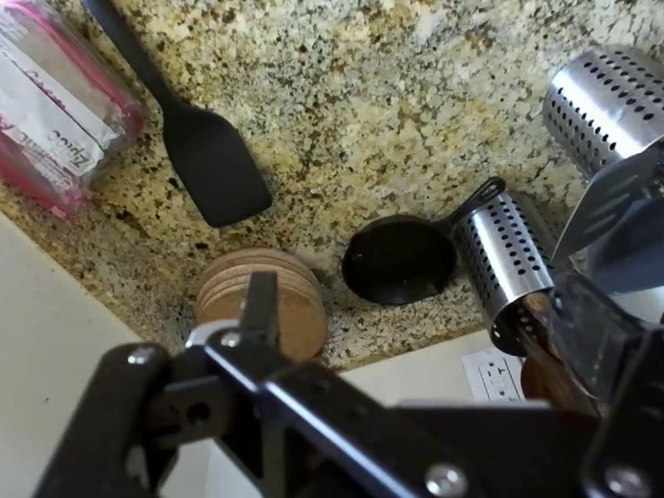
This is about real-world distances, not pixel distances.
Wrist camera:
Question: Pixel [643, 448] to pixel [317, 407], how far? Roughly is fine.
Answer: 5 cm

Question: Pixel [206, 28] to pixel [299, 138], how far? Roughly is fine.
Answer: 16 cm

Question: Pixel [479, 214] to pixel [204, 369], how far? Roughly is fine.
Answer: 59 cm

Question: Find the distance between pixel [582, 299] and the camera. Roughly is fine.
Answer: 15 cm

